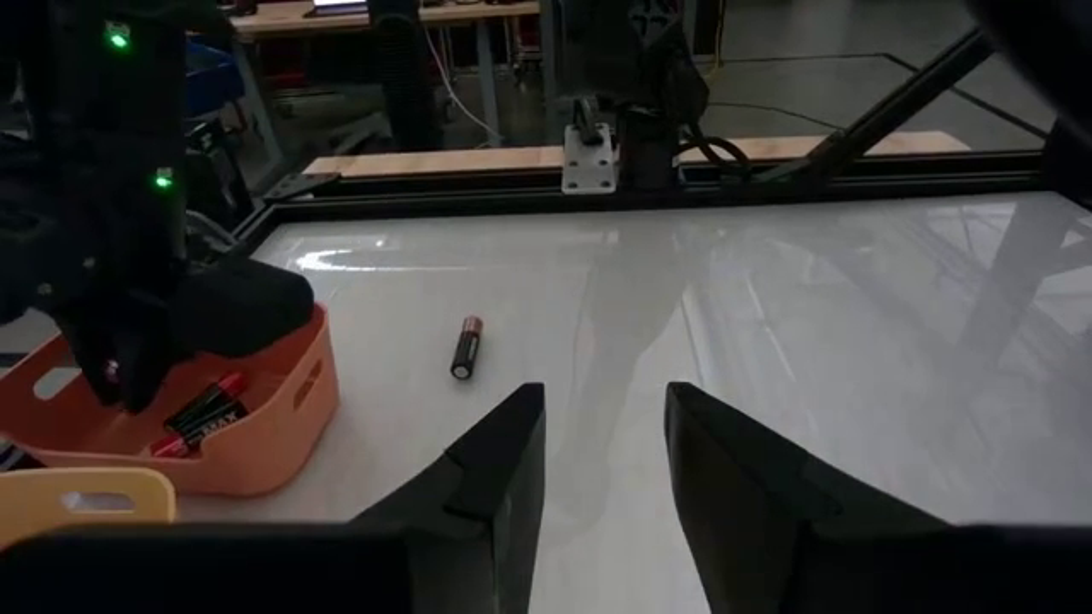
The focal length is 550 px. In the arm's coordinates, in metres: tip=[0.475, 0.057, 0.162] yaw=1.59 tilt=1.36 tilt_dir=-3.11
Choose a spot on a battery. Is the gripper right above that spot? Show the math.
Battery: pixel (468, 343)
Going straight down, the gripper lands: below the image
Gap right in the image ≈ -0.070 m
Gap up in the image ≈ 0.203 m
Image right, in the arm's axes = (cos(yaw), sin(yaw)) = (cos(1.59), sin(1.59)) = (-0.019, 1.000)
Image up, in the arm's axes = (-sin(yaw), cos(yaw)) = (-1.000, -0.019)
Move = gap right × image right + gap up × image up = -0.070 × (-0.019, 1.000) + 0.203 × (-1.000, -0.019) = (-0.202, -0.074) m
New position = tip + move = (0.475, 0.057) + (-0.202, -0.074) = (0.273, -0.017) m
Distance to move = √((-0.202)² + (-0.074)²) = 0.215 m
Lined up (within 0.02 m)? 0.215 ≥ 0.02, so no
